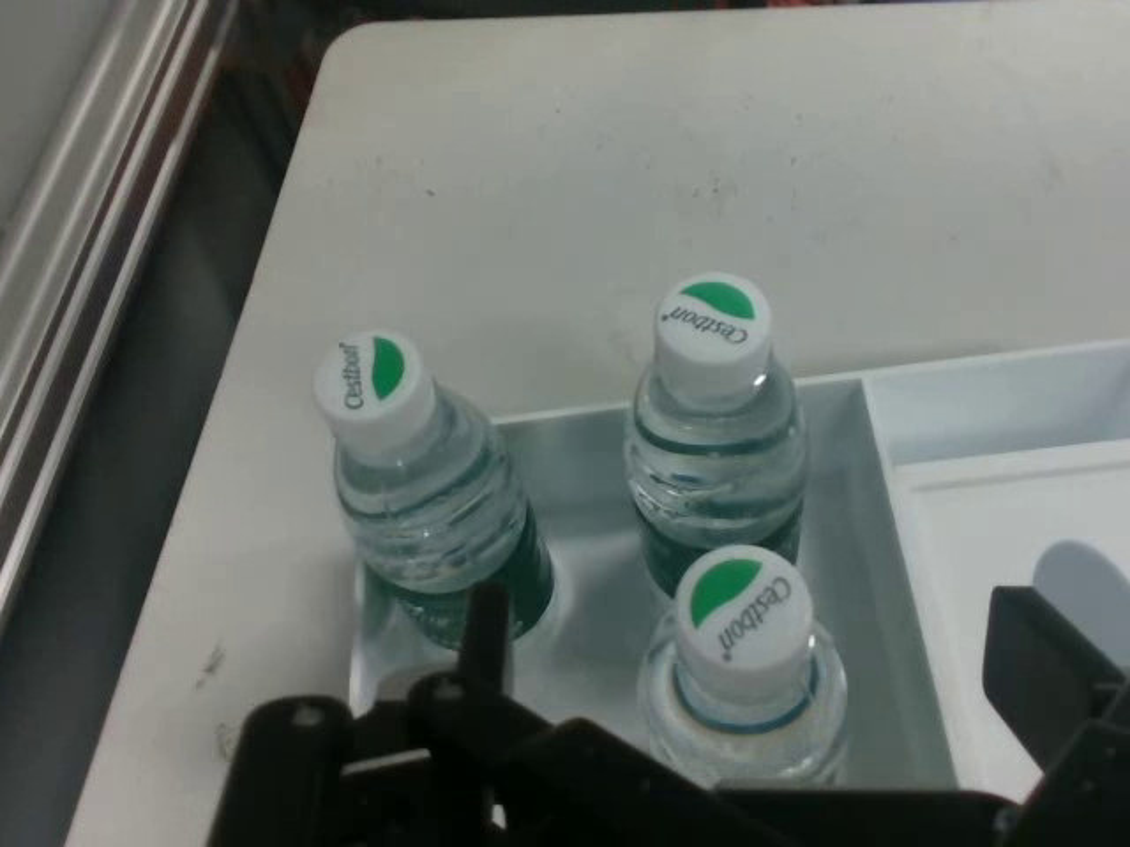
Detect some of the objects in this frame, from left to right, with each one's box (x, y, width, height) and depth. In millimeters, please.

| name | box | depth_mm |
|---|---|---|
| clear plastic water bottle | [314, 332, 240, 316] | 328 |
| white plastic tray | [350, 342, 780, 457] | 373 |
| clear plastic water bottle | [625, 274, 182, 322] | 319 |
| clear plastic water bottle | [639, 545, 209, 242] | 245 |

